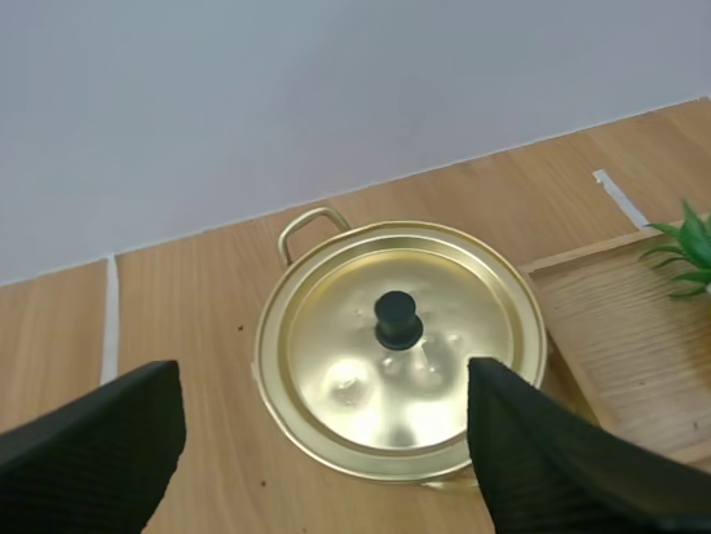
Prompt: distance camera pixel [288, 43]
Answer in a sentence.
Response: The distance between the lens and pixel [288, 43] is 14.5 inches.

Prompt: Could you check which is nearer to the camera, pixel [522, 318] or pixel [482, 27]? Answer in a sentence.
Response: Between pixel [522, 318] and pixel [482, 27], the one closer to the camera is pixel [522, 318].

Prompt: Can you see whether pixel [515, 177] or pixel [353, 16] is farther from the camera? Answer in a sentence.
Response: Of the pair pixel [515, 177] and pixel [353, 16], the one farther out is pixel [515, 177].

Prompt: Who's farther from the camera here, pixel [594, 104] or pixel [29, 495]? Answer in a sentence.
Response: In this photo, of pixel [594, 104] and pixel [29, 495], the more distant one is pixel [594, 104].

